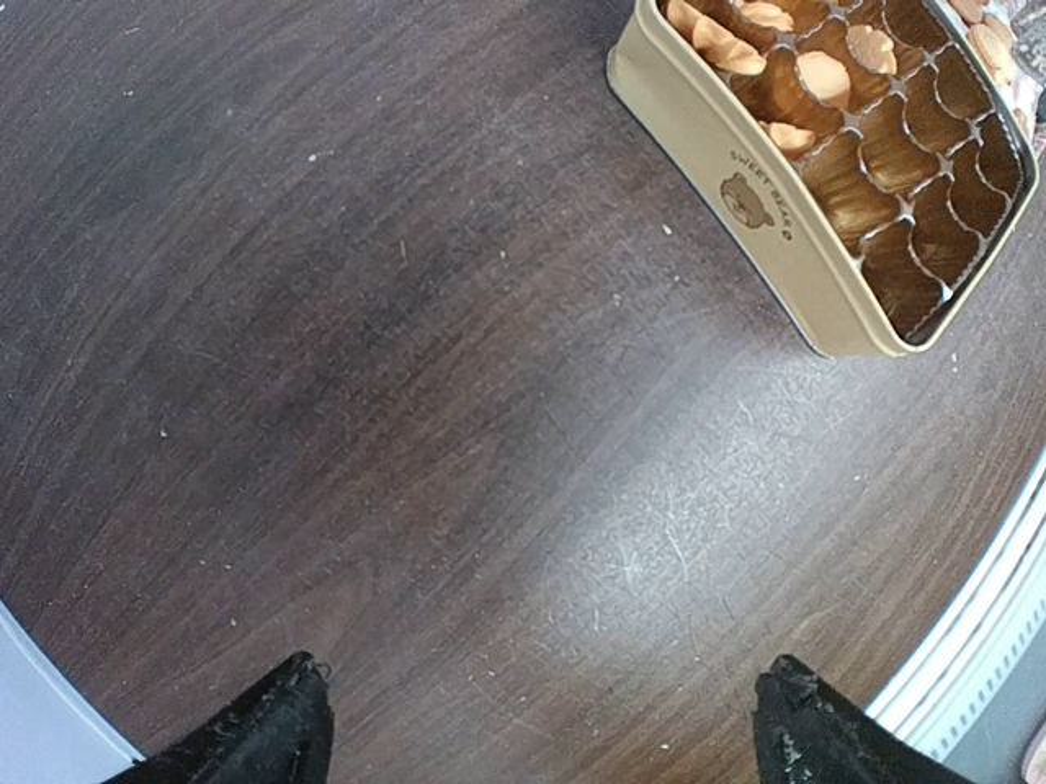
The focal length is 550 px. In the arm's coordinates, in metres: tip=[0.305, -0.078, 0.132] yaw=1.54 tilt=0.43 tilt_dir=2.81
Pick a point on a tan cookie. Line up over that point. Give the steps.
Tan cookie: pixel (870, 44)
Going straight down, the gripper lands at: (501, 534)
Offset right in the picture ≈ 0.162 m
Offset up in the picture ≈ 0.220 m
Picture right, in the arm's axes = (cos(yaw), sin(yaw)) = (cos(1.54), sin(1.54)) = (0.031, 1.000)
Picture up, in the arm's axes = (-sin(yaw), cos(yaw)) = (-1.000, 0.031)
Move = offset right · picture right + offset up · picture up = 0.162 · (0.031, 1.000) + 0.220 · (-1.000, 0.031) = (-0.215, 0.169) m
Goal = tip + move = (0.305, -0.078) + (-0.215, 0.169) = (0.090, 0.091) m
Distance to move = √((-0.215)² + 0.169²) = 0.273 m
Already lined up (within 0.02 m)? 0.273 ≥ 0.02, so no
